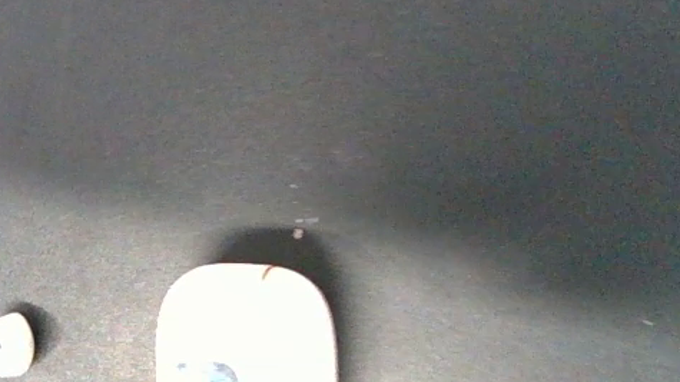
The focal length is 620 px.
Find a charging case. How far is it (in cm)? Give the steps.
Position in the image: (244, 351)
Opposite edges: (156, 375), (337, 375)
Apparent size = 337 - 156 = 181 px
Real size ≈ 4.4 cm
Distance = focal length × real size / apparent size = 620 × 4.4 / 181 = 15.1 cm
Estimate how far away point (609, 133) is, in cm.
13.9
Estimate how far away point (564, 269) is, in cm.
14.3
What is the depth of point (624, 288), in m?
0.139
